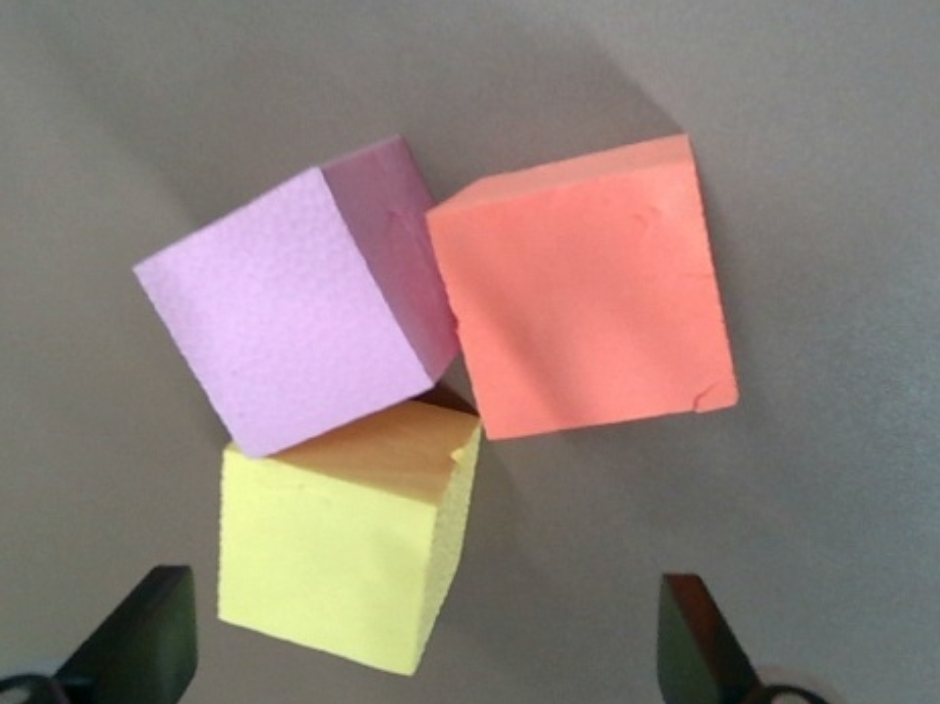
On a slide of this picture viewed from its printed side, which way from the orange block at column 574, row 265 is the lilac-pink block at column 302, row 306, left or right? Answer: left
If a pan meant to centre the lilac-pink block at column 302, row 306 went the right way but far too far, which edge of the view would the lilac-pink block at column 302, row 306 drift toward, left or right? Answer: right
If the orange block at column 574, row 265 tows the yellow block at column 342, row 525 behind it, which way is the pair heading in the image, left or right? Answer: right
